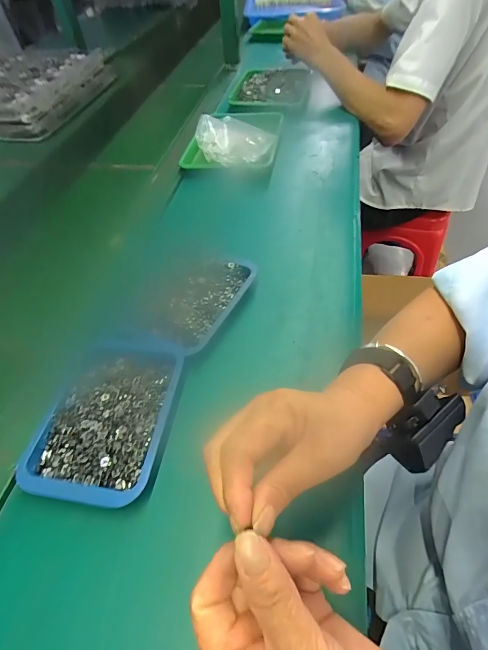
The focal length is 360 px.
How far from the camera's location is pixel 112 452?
31.4 centimetres

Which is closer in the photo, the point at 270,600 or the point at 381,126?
the point at 270,600

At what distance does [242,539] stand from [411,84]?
826 mm

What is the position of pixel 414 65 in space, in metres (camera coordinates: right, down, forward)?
(0.315, -0.478, 0.661)

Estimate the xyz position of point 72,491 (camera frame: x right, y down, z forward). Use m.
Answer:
(-0.141, 0.137, 0.295)

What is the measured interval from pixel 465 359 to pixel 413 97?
0.625m

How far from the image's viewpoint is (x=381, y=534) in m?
0.410

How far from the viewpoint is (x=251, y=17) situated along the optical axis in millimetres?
1328

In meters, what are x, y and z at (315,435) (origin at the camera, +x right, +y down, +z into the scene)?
(0.043, 0.066, 0.215)

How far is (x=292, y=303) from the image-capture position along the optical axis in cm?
43.3

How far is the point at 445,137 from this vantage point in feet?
2.705

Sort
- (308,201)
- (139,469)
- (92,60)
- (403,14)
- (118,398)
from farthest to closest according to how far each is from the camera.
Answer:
(92,60) > (403,14) > (308,201) > (118,398) > (139,469)

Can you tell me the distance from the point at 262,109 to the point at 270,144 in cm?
14.9

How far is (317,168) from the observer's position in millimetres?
629

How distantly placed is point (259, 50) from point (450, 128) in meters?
0.710

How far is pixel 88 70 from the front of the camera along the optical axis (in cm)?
98.3

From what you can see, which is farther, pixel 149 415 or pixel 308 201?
pixel 308 201

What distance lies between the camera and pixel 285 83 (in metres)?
0.877

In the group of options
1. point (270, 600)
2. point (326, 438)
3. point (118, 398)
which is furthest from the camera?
point (118, 398)

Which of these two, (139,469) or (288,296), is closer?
(139,469)

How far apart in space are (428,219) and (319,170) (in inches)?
23.02

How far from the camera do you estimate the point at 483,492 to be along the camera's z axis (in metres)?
0.244

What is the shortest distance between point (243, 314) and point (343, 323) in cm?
11.7
